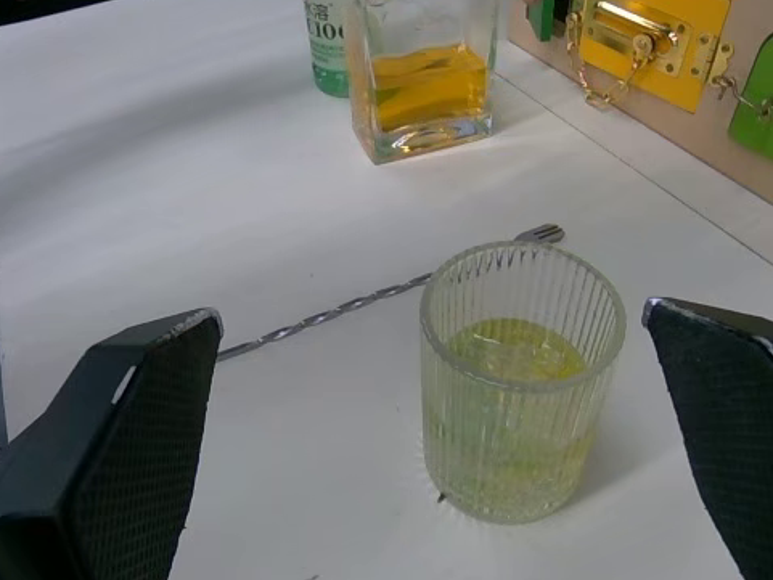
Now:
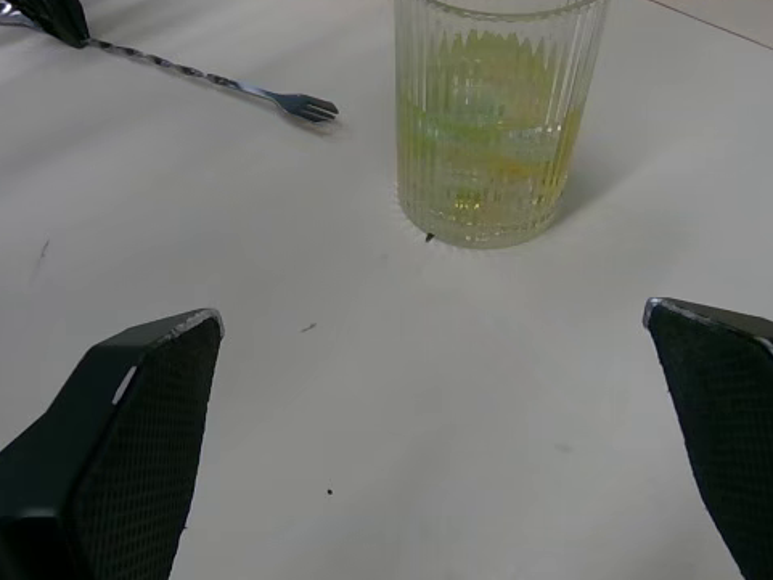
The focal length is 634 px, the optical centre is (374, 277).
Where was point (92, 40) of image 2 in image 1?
hidden
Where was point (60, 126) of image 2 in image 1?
[150, 303]
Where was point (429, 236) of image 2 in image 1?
[442, 497]
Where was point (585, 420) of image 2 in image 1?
out of view
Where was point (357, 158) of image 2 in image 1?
[397, 388]
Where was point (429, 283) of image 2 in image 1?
[431, 551]
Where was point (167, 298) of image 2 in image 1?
[198, 516]
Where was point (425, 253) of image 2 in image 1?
[435, 514]
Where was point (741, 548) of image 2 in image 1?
on the gripper
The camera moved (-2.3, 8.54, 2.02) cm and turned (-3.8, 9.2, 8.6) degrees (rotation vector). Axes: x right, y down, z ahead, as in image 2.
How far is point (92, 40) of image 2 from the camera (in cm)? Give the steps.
Match in image 1: hidden, so can't triangulate
Depth by eye ≈ 34.2 cm
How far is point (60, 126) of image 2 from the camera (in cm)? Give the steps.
Match in image 1: (150, 303)
Lens distortion: small
Without the rotation = (150, 303) rotated by (3.8, -9.2, -8.6) degrees = (32, 305)
Disparity in y = 305 - 126 = 179 px
Pixels from centre = 305 - 277 = 28 px
Depth = (focal length · move down - pixels from centre · move ahead) / disparity = (634 · 8.54 - 28 · 2.02) / 179 = (5414.36 - 56.56) / 179 = 5357.8 / 179 = 29.9 cm
